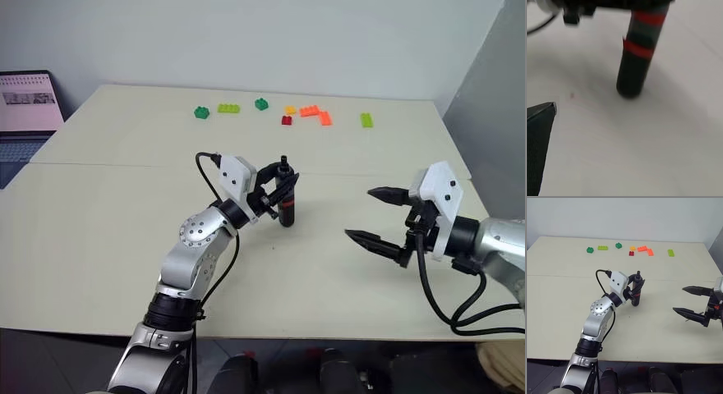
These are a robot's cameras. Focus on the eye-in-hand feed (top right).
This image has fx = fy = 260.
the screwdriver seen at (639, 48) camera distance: 0.250m
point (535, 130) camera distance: 0.080m
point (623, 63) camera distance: 0.272m
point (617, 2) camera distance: 0.211m
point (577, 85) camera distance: 0.310m
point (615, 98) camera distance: 0.306m
